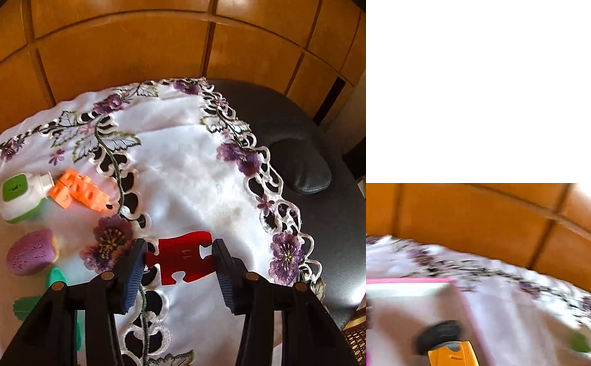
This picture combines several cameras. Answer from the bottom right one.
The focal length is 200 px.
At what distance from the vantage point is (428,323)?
0.24 m

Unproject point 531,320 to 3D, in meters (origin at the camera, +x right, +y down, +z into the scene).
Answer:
(0.094, 0.078, 0.328)

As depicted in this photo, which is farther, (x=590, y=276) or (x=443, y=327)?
(x=590, y=276)

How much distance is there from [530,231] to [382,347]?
0.44m

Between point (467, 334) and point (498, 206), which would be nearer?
point (467, 334)

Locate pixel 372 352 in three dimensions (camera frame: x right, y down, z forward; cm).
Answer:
(-11.8, 8.2, 18.2)

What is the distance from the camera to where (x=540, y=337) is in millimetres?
299

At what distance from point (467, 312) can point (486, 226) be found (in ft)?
0.98

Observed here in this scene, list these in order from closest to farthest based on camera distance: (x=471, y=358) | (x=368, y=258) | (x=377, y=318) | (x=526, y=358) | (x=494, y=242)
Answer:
(x=471, y=358)
(x=377, y=318)
(x=526, y=358)
(x=368, y=258)
(x=494, y=242)

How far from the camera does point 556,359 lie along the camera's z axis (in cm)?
27.1

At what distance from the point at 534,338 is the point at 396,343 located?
8.18 inches

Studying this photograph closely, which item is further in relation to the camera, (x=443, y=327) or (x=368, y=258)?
(x=368, y=258)

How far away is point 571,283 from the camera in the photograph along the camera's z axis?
60.4cm

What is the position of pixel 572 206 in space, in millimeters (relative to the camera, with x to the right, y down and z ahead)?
(252, -195, 466)

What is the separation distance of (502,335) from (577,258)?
1.368 feet

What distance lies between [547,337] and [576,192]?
15.27 inches

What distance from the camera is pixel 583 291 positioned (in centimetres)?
52.9

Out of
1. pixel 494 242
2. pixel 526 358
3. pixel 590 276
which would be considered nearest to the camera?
pixel 526 358

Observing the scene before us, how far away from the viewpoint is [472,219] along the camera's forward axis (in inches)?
18.72

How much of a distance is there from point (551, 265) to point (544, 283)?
0.385 feet

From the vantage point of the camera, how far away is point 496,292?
1.186 feet

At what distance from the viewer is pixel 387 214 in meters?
0.44

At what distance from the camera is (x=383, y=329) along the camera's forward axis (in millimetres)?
212
